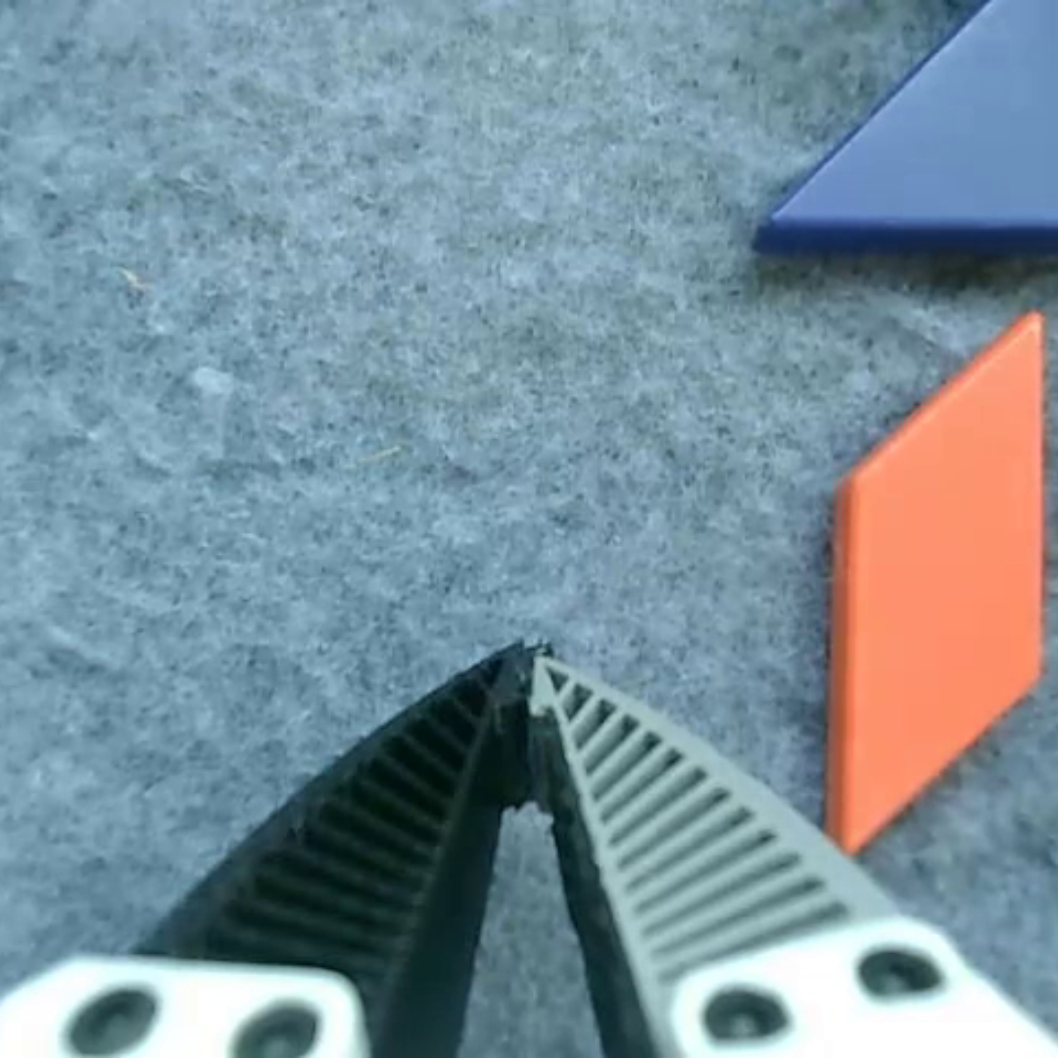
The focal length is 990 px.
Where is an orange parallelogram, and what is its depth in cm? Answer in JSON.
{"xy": [940, 583], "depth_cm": 12.7}
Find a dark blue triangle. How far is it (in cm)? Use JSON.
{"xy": [984, 146], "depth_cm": 13.1}
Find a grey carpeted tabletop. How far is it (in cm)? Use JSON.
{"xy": [210, 331], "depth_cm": 13.8}
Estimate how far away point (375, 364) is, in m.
0.14
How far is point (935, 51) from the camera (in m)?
0.13
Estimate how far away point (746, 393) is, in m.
0.14
